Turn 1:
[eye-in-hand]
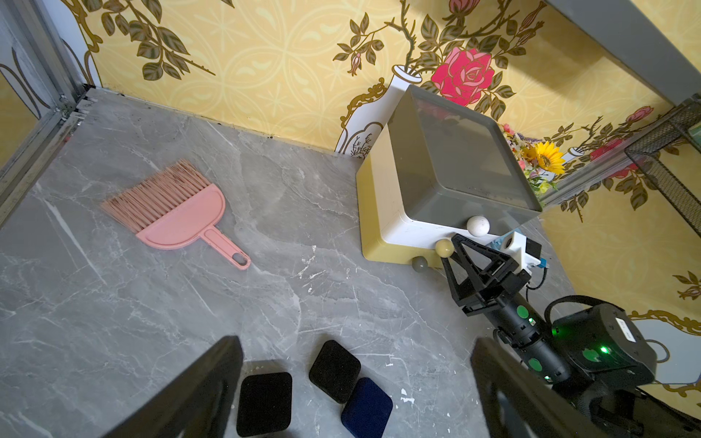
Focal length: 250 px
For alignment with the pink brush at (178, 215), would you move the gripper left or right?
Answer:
left
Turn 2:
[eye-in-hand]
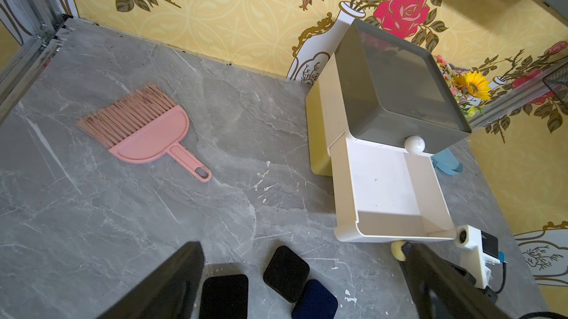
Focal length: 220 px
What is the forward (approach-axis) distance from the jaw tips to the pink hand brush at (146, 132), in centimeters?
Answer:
25.0
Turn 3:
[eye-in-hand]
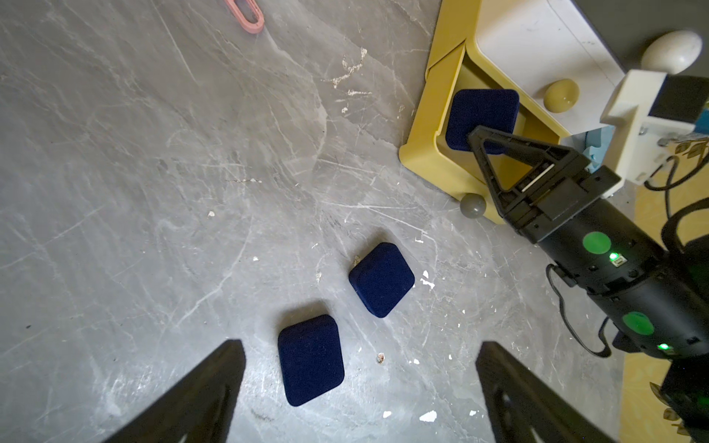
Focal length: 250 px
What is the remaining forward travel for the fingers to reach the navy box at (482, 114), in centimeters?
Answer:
20.7
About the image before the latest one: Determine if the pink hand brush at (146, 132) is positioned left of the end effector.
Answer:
yes
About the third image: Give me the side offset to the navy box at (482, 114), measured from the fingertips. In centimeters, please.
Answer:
12.9 right
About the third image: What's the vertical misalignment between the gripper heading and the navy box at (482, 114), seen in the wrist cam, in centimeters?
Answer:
5.9 up
